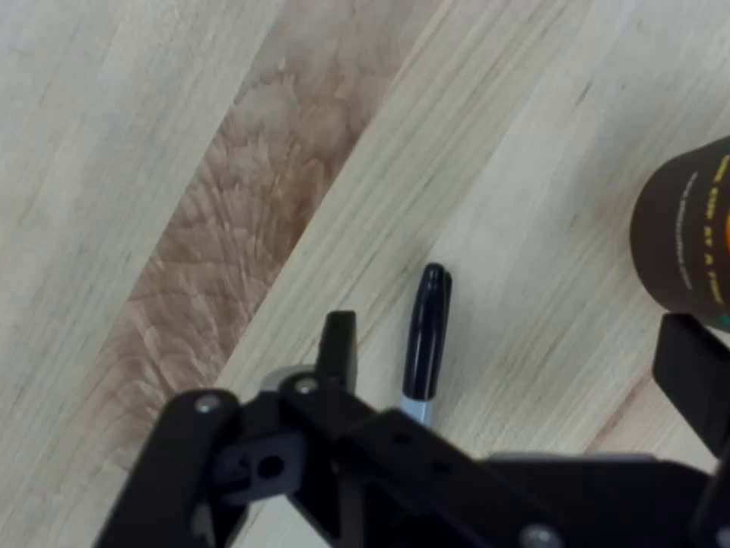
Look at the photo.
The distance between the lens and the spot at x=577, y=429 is 22.2cm.
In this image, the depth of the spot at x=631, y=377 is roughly 21.6cm.
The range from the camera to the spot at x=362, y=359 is 21.6cm.
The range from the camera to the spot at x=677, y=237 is 16.5cm.
